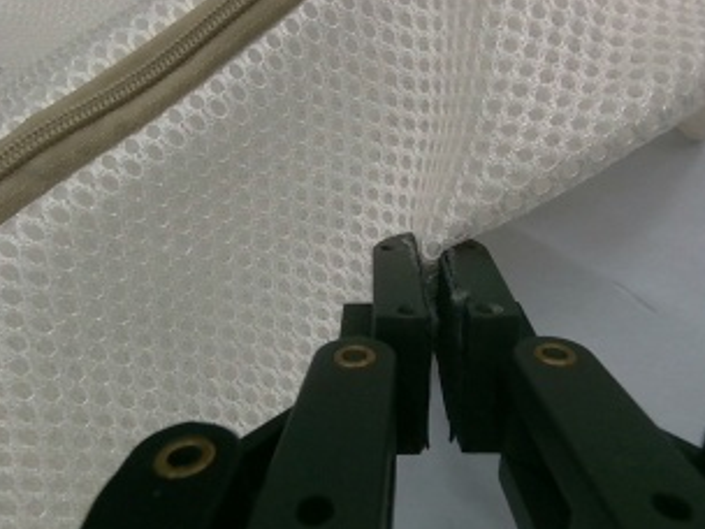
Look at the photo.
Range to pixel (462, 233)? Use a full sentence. Pixel (462, 233) has a depth from the camera of 9.7 centimeters.
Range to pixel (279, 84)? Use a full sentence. Pixel (279, 84) has a depth from the camera of 10.8 centimeters.
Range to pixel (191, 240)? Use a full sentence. Pixel (191, 240) has a depth from the camera of 11.3 centimeters.
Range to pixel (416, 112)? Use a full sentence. Pixel (416, 112) has a depth from the camera of 11.6 centimeters.
